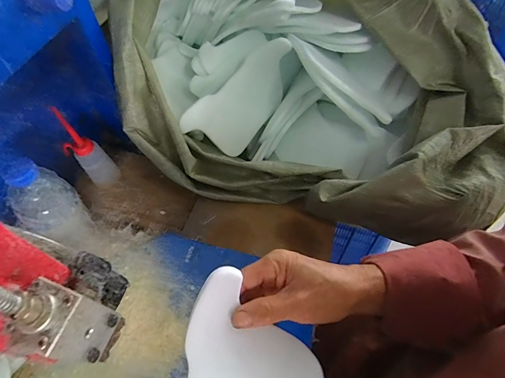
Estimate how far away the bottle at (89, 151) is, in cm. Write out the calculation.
Edges: (51, 108), (117, 181)
Physical size ≈ 16.7 cm
Size in the image = √((117 - 51)² + (181 - 108)²) = 98 px
Focal length ≈ 330 px
Distance from the camera = focal length × physical size / size in the image = 330 × 16.7 / 98 = 56.2 cm
